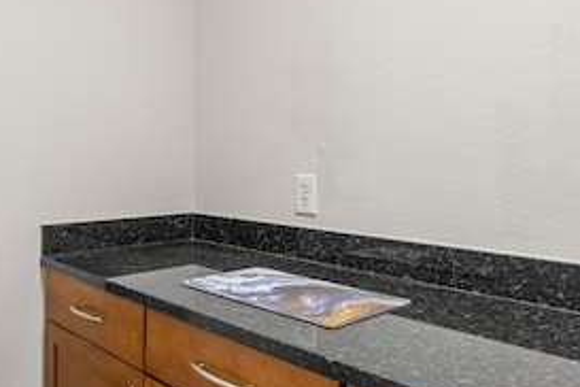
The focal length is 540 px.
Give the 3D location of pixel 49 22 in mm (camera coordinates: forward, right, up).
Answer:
(1552, -756, 542)

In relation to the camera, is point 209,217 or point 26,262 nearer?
point 26,262

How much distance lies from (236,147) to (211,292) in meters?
0.77

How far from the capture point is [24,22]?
4.87 feet

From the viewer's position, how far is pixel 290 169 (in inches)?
69.5

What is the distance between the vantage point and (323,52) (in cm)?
166

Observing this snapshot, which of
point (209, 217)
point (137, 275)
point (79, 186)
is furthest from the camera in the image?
point (209, 217)

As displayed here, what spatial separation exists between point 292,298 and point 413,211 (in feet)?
1.50

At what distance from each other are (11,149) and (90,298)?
0.51 metres

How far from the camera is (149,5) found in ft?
6.10

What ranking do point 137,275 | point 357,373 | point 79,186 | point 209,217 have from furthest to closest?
point 209,217, point 79,186, point 137,275, point 357,373

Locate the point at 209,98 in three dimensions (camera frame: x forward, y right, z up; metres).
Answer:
(1.99, -0.31, 0.36)

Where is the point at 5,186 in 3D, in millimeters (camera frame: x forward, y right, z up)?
(1472, -852, 18)

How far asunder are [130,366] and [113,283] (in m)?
0.20

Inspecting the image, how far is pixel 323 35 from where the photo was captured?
1657mm

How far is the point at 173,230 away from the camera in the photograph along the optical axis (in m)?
1.99

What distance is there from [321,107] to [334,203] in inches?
11.3

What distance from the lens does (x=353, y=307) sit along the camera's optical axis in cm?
122

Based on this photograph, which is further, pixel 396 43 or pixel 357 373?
pixel 396 43

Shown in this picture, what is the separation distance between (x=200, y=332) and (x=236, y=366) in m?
0.11

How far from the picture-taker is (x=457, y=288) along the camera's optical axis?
148cm

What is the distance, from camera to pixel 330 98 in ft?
5.45

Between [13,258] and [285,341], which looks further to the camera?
[13,258]
